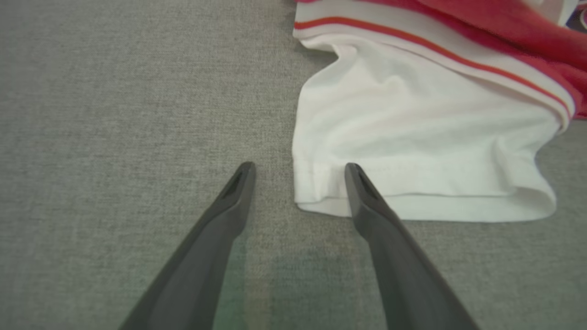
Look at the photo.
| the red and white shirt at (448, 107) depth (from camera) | 11 cm |
